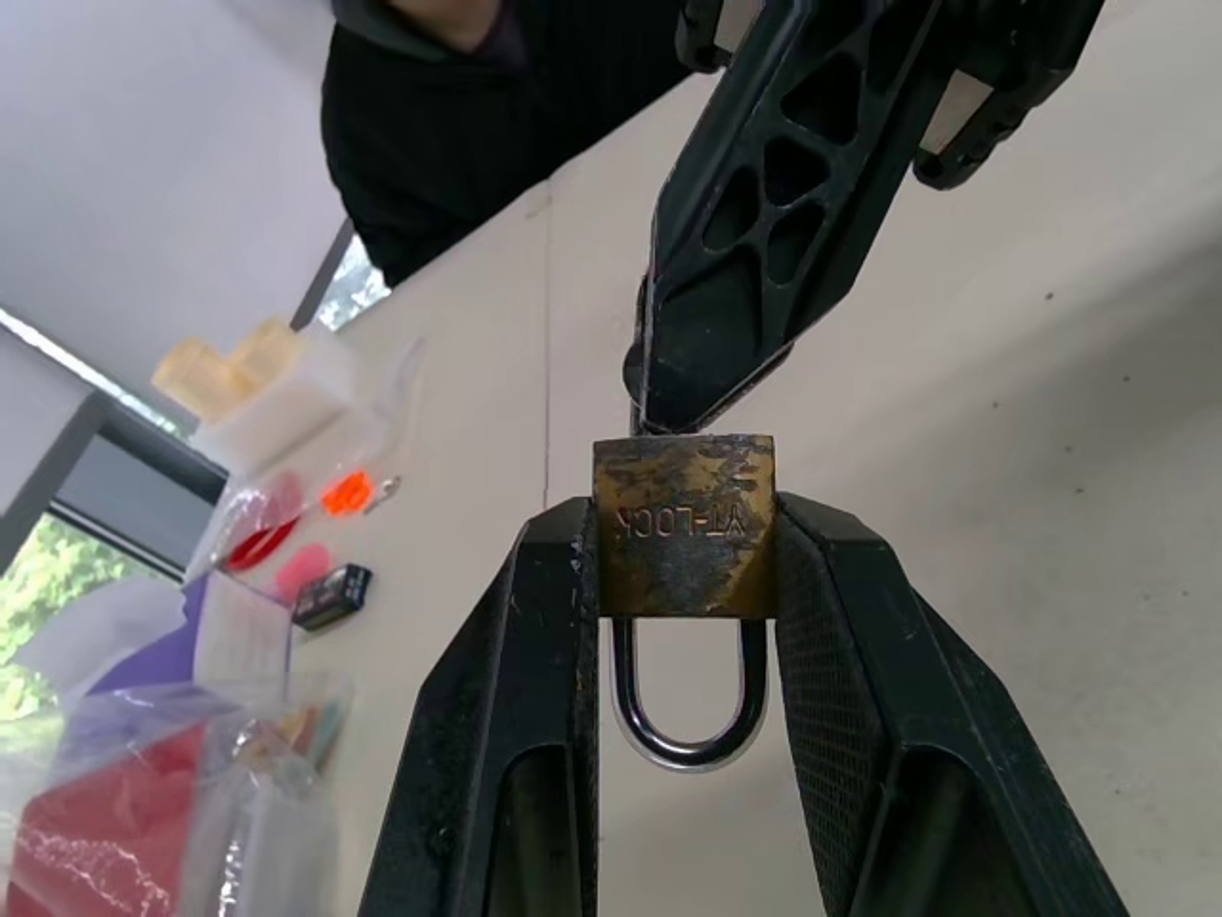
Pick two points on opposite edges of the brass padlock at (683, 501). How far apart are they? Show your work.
Physical size ≈ 2.3 cm
Edges: (683, 436), (683, 616)
Size in the image = 616 - 436 = 180 px
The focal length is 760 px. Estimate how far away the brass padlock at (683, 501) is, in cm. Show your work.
Distance from the camera = focal length × physical size / size in the image = 760 × 2.3 / 180 = 9.7 cm
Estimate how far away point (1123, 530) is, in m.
0.21
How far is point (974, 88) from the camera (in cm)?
11.2
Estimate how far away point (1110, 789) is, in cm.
17.8
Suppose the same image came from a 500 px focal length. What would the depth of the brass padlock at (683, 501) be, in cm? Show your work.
Distance from the camera = focal length × physical size / size in the image = 500 × 2.3 / 180 = 6.4 cm
